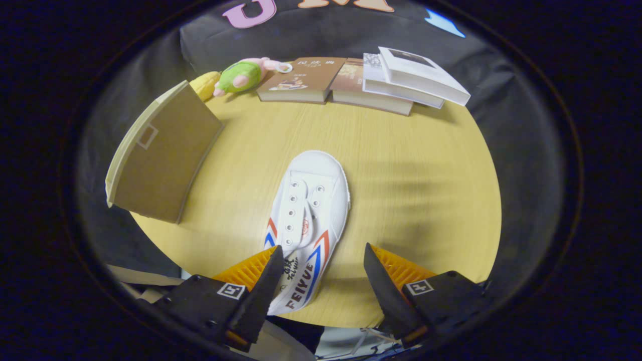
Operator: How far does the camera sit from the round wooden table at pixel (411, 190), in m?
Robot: 0.225
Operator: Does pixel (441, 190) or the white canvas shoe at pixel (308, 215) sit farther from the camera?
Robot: pixel (441, 190)
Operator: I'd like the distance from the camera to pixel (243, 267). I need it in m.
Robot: 0.096
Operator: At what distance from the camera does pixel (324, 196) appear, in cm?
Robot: 19.2
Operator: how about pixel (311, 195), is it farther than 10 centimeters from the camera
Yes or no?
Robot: yes
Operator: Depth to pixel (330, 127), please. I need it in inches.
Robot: 11.0
